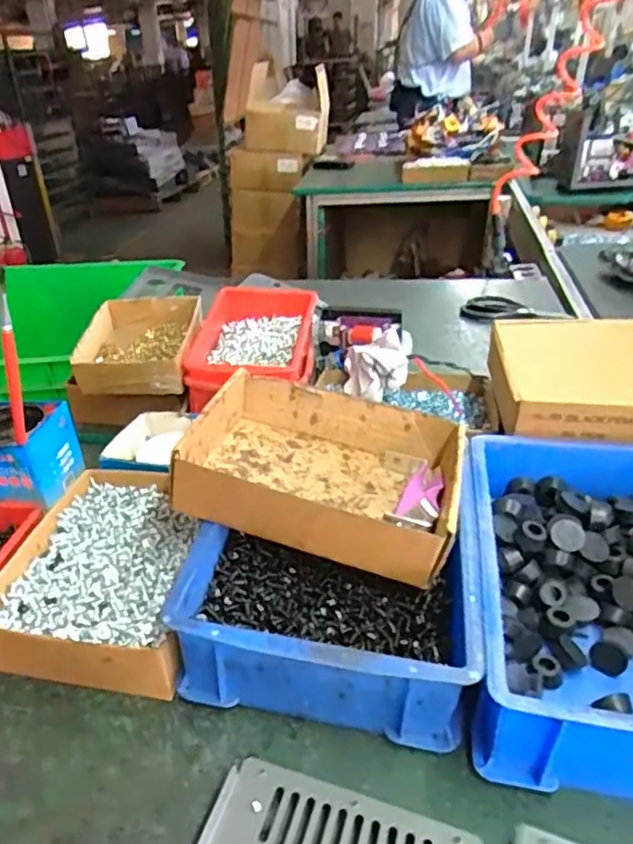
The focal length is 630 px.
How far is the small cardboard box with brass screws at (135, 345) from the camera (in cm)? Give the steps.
Endpoints: (75, 346), (188, 345)
Real size ≈ 14.3 cm
Size in pixels = √((188 − 75)² + (346 − 345)²) = 113 px
Distance = focal length × real size / size in pixels = 630 × 14.3 / 113 = 79.7 cm
